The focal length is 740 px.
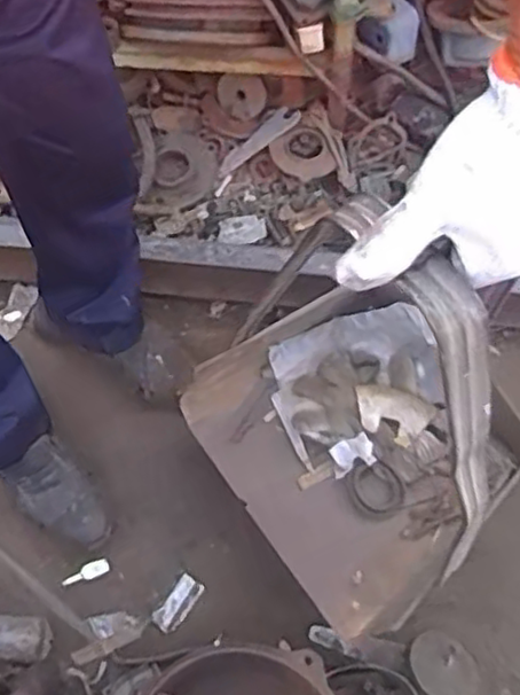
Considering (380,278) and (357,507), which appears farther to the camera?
(357,507)

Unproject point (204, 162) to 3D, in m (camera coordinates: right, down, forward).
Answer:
(-0.092, -0.303, 1.202)

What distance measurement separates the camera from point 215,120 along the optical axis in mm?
1219

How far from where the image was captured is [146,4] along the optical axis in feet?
3.367

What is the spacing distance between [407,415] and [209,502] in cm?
31.3

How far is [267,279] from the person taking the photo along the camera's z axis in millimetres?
1069

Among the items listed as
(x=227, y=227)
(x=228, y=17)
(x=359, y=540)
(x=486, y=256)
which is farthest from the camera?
(x=227, y=227)

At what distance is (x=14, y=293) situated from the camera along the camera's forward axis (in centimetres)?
111.8

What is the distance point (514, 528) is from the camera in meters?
1.050

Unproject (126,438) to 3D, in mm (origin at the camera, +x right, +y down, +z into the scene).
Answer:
(-191, 129, 1052)

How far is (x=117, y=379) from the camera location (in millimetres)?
1076

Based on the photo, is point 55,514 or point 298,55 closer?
point 55,514

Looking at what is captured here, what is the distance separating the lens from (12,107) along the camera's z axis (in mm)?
628

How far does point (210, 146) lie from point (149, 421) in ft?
1.539

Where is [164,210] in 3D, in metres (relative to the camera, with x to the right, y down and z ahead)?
(-0.150, -0.215, 1.150)

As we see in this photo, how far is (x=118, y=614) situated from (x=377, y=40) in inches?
35.23

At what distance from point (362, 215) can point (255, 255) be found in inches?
25.61

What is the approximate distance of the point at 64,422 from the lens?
3.424 ft

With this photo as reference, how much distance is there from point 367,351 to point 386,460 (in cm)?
14.1

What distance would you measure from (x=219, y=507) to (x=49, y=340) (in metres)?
0.344

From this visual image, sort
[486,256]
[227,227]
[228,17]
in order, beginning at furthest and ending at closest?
1. [227,227]
2. [228,17]
3. [486,256]

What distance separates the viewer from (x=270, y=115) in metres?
1.206

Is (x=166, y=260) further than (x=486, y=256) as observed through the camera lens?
Yes
